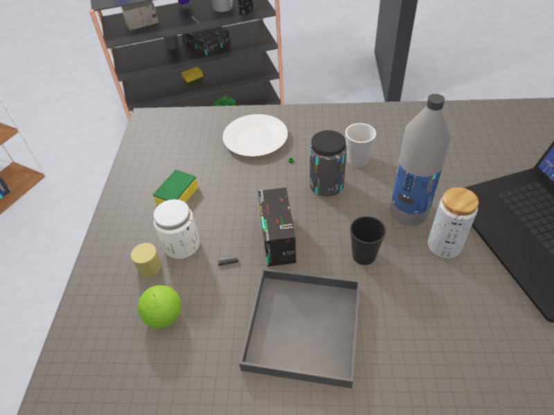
<question>If you stretched a string from the plate at pixel <255, 135> straight to the jar at pixel <176, 229>, how long would it be in m?</question>
<answer>0.44 m</answer>
<question>I need the depth offset of the spot at <377, 30> relative to the jar at pixel <176, 229>, please. Give it in m.</question>
<answer>1.77 m</answer>
<question>camera to the spot at <147, 184> distance pls
Give it in m.</question>
<answer>1.18 m</answer>
<question>Of the tray at pixel <302, 328> and the spot at <470, 149>, which sits deeper in the scene?</question>
<answer>The spot at <470, 149></answer>
<question>Please determine how far apart the tray at pixel <302, 328> and the box at pixel <277, 227> are. Give it in m.</question>
<answer>0.21 m</answer>
<question>How much more remote from the camera is the plate at pixel <255, 135> than the spot at <478, 308> in m?</question>
<answer>0.38 m</answer>
<question>Is the spot at <185, 149> more in the foreground than the box at pixel <277, 227>? (yes/no)</question>
<answer>No</answer>
<question>How far into the scene is the spot at <97, 139>, counting from the camera in m?</question>
<answer>2.44 m</answer>
